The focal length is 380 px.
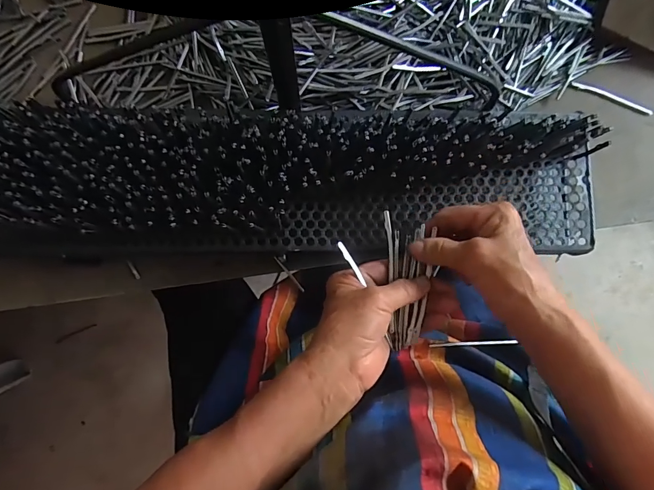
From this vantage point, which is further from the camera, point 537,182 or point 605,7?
point 605,7

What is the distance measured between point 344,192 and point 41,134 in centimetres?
27.5

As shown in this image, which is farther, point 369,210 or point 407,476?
point 369,210

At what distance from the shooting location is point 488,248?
0.945 ft

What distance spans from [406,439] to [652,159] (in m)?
0.48

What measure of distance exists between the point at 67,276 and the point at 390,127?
0.38 meters

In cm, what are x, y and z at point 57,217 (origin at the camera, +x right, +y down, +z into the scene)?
(-23.3, -2.4, 33.2)

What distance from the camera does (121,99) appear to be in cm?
46.2

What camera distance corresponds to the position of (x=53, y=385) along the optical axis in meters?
0.92

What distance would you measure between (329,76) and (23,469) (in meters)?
1.10

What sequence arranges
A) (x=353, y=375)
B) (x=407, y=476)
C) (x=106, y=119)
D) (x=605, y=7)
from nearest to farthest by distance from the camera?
(x=407, y=476), (x=353, y=375), (x=106, y=119), (x=605, y=7)

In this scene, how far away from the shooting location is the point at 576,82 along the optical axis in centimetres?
47.5

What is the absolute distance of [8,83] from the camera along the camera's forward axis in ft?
1.51

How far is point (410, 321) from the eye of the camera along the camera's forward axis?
33.4 centimetres

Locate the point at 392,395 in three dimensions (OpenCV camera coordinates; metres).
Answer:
(0.055, 0.125, 0.317)

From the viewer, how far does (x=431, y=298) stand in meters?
0.33

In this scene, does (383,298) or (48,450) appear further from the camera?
(48,450)

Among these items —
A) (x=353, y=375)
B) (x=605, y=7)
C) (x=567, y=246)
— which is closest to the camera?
(x=353, y=375)

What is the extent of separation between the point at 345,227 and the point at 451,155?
11.8cm

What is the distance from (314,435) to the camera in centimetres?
28.2

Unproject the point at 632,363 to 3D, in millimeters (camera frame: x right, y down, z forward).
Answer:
(766, 298, 952)

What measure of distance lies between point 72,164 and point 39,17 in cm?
27.2

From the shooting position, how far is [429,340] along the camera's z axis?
409 millimetres
